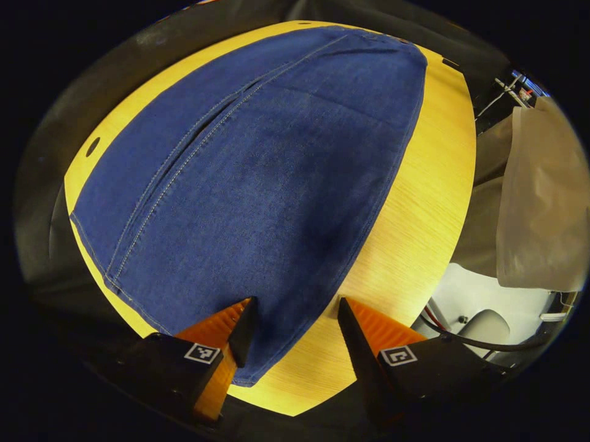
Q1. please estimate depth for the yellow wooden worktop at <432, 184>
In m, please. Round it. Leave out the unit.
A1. 0.14

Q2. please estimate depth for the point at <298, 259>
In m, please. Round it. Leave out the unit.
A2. 0.13

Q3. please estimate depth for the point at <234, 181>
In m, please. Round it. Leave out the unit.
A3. 0.14

